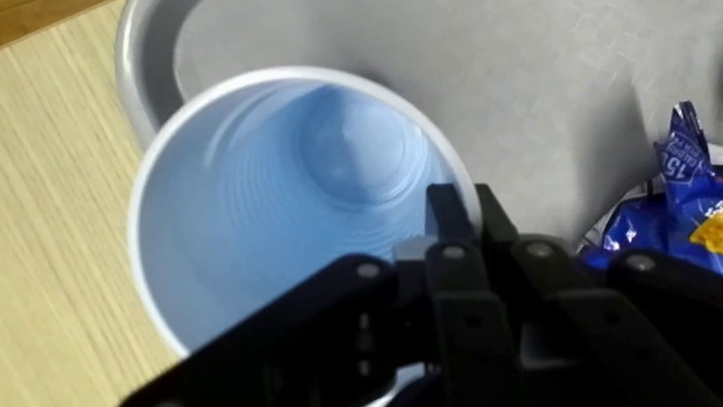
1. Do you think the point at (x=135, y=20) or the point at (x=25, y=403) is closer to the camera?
the point at (x=135, y=20)
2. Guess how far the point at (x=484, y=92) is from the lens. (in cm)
approx. 26.6 cm
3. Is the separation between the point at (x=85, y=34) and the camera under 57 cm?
yes
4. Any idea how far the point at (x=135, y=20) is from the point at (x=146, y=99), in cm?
approx. 3.2 cm
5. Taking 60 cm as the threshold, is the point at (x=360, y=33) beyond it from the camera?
no
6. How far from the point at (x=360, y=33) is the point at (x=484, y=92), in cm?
approx. 6.0 cm
